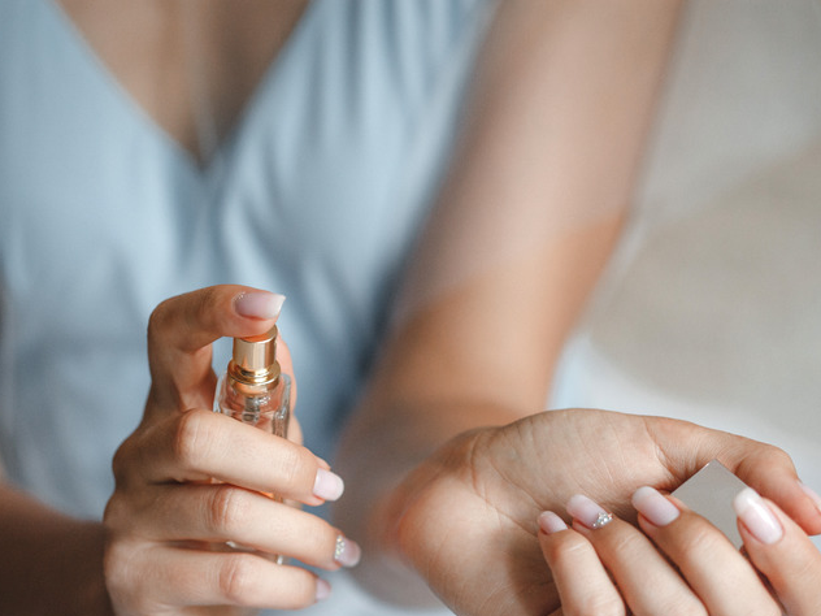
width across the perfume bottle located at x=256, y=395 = 0.9 inches
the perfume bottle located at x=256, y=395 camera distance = 12.5 inches
